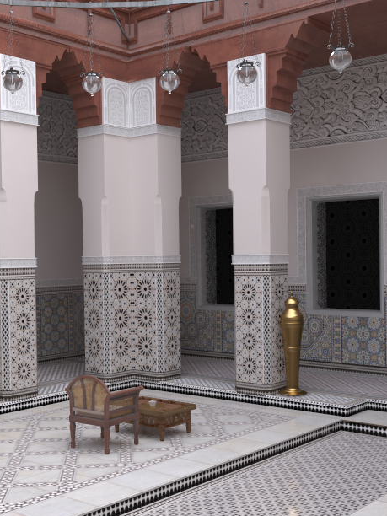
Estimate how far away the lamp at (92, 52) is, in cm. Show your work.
Opposite edges: (91, 9), (83, 89)
True size ≈ 32.2 cm
Apparent size = √((91 - 83)² + (89 - 9)²) = 80 px
Focal length ≈ 750 px
Distance from the camera = focal length · true size / apparent size = 750 · 32.2 / 80 = 301.9 cm
